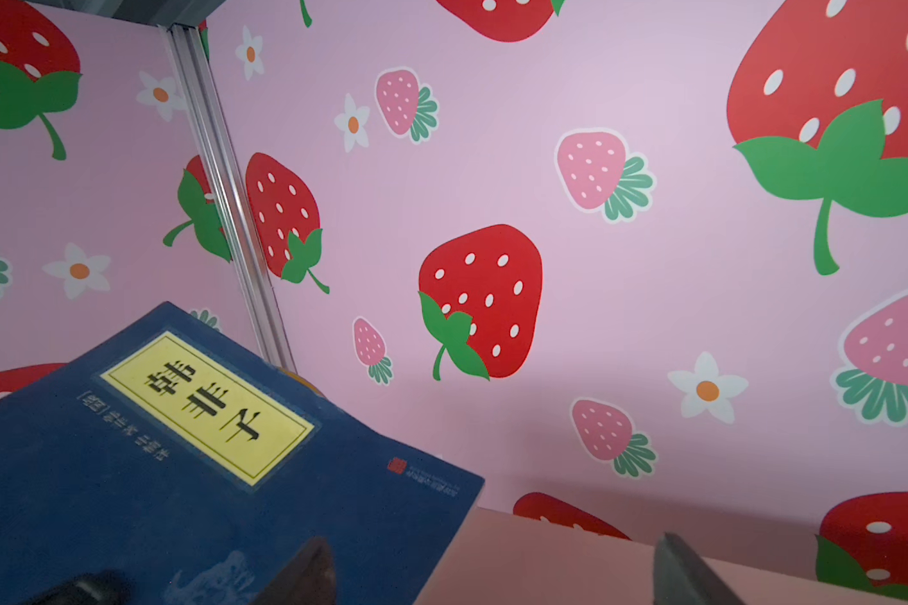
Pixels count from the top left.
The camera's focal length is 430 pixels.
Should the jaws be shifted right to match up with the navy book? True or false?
False.
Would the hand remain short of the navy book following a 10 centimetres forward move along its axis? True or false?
False.
